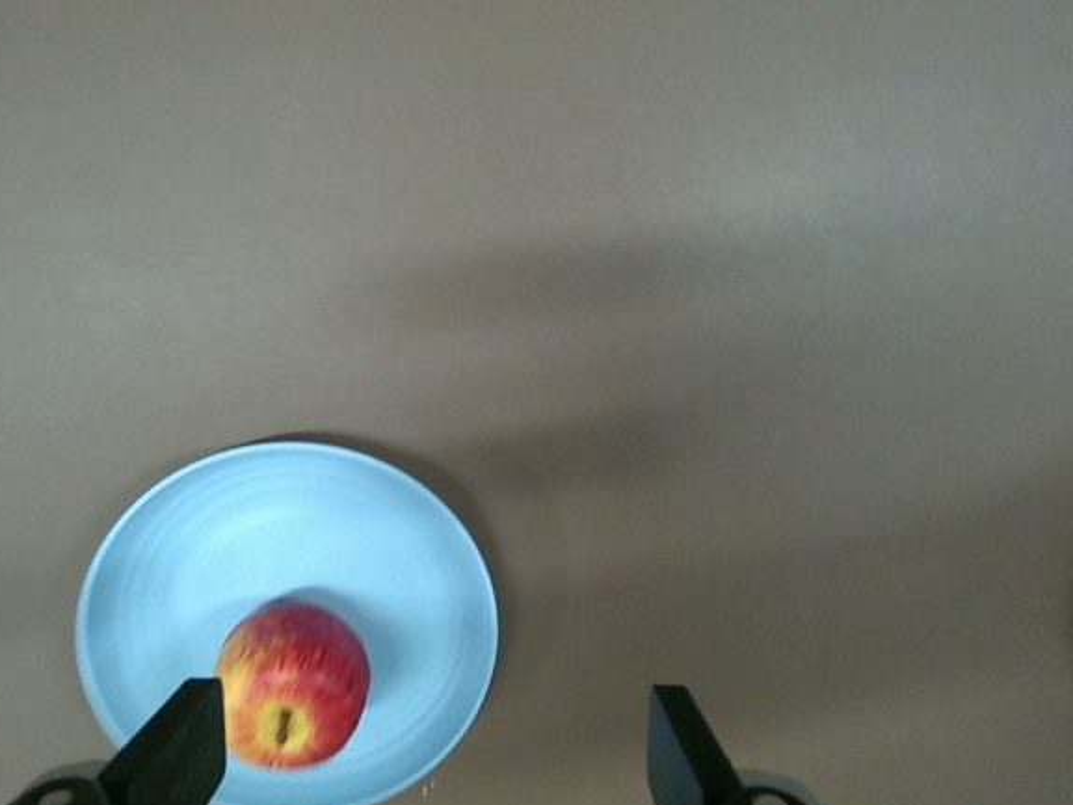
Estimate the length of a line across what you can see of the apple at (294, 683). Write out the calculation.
True size ≈ 7.6 cm
Edge pixels: (282, 599), (307, 764)
Size in the image = √((307 − 282)² + (764 − 599)²) = 167 px
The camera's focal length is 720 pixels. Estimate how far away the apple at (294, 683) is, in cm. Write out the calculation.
Depth = focal length × true size ÷ size in the image = 720 × 7.6 ÷ 167 = 32.8 cm
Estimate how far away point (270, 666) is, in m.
0.313
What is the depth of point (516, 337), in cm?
35.7
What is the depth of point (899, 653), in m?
0.422
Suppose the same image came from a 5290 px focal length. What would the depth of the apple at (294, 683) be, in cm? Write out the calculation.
Depth = focal length × true size ÷ size in the image = 5290 × 7.6 ÷ 167 = 240.7 cm
